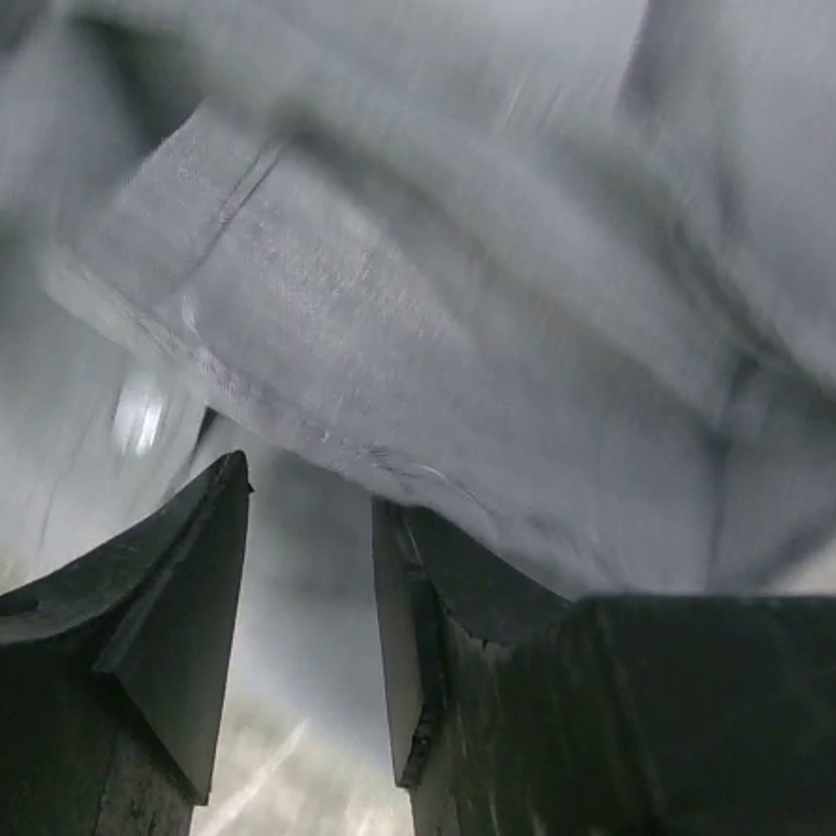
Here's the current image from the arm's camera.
1. What's the forward offset of the grey cloth @ (528,226) from the fingertips along the tool axis?
5.0 cm.
2. Determine whether the grey cloth @ (528,226) is positioned to the right of the gripper in the frame. Yes or no?
Yes.
